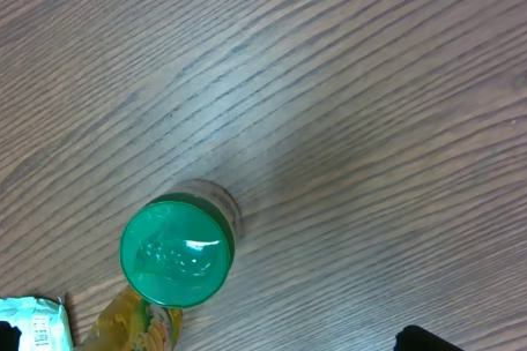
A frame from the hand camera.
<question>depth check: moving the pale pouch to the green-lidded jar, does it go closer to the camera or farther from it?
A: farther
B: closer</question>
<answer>B</answer>
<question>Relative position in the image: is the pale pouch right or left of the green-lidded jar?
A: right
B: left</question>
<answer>B</answer>
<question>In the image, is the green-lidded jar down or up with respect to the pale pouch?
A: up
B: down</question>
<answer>A</answer>
